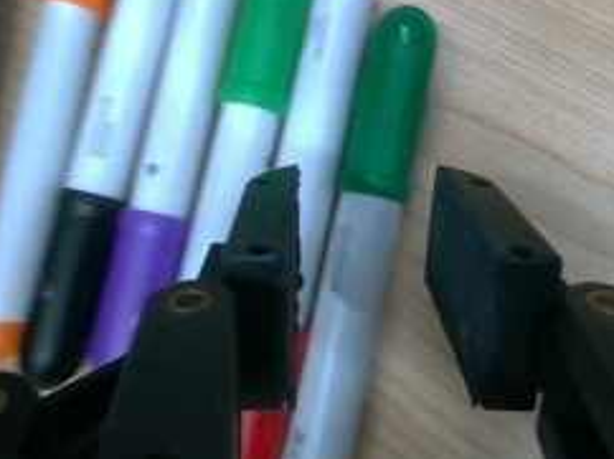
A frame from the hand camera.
The estimated width of the green cap seen at <399, 57> is 1.6 cm.
Lengthwise, the green cap seen at <399, 57> comes in at around 4.5 cm.
The 3D distance between the green marker seen at <262, 69> and the green cap seen at <399, 57> comes to 3.2 cm.
The estimated depth of the green marker seen at <262, 69> from the camera is 13.1 cm.
In this image, the depth of the green cap seen at <399, 57> is roughly 12.8 cm.
